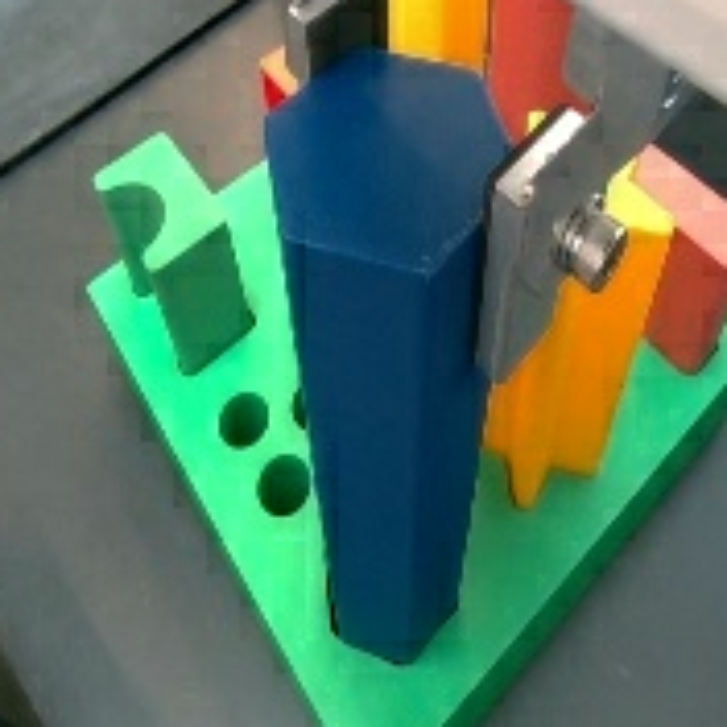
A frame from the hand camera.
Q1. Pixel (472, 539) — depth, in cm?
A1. approximately 24.5 centimetres

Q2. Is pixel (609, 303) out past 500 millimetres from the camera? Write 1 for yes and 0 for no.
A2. 0

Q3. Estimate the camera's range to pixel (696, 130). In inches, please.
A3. approximately 15.0 inches

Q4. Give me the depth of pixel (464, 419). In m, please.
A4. approximately 0.161 metres

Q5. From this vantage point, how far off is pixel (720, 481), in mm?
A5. approximately 302 millimetres

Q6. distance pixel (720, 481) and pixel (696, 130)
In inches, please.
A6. approximately 6.8 inches

